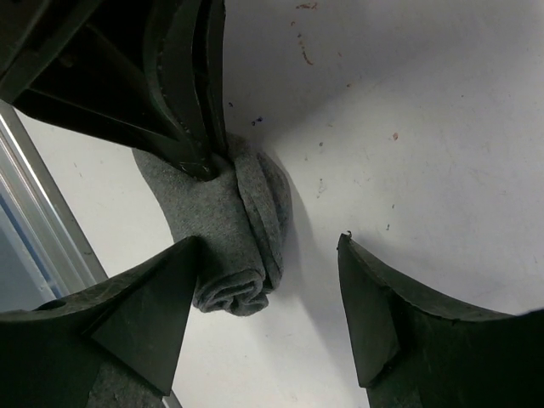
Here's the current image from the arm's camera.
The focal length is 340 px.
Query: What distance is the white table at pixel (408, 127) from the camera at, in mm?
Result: around 130 mm
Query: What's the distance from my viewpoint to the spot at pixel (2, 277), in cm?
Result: around 33.9 cm
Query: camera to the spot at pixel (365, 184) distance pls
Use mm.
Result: around 145 mm
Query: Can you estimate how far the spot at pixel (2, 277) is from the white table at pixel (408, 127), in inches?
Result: around 16.1 in
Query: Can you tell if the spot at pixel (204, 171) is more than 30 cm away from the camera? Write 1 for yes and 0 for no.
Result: 0
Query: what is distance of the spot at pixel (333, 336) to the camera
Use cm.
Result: around 18.0 cm
